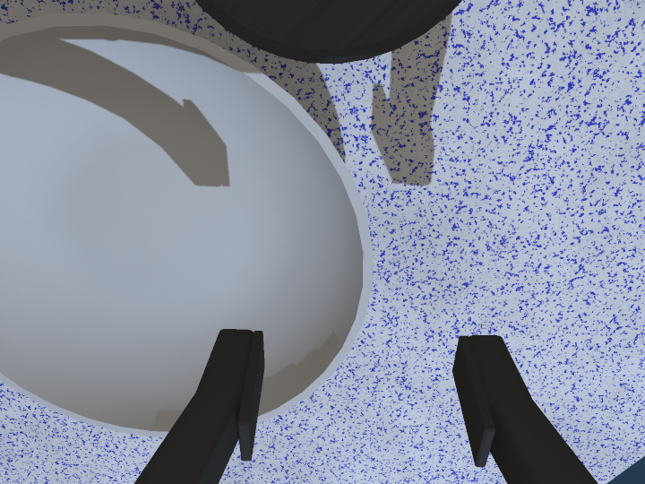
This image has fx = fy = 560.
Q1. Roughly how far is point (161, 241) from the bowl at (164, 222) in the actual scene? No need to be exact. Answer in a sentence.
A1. The real-world distance between point (161, 241) and the bowl at (164, 222) is approximately 8 mm.

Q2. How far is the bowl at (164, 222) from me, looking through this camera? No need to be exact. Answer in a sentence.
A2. The bowl at (164, 222) lies at roughly 196 mm from the camera.

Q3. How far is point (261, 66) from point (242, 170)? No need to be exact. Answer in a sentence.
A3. The estimated distance from point (242, 170) to point (261, 66) is 34 mm.

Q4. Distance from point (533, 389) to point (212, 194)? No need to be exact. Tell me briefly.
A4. Straight-line distance, point (212, 194) to point (533, 389): 152 mm.

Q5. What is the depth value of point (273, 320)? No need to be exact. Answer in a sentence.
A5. From the viewpoint of this photo, point (273, 320) is 206 mm away.

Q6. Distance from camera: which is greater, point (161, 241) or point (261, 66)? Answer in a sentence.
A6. Between point (161, 241) and point (261, 66), the greater distance from the camera belongs to point (161, 241).

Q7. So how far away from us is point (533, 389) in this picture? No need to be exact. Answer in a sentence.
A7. In camera coordinates, point (533, 389) has a depth of 230 mm.

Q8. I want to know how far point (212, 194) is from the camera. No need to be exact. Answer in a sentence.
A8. Point (212, 194) sits 189 mm from the camera.

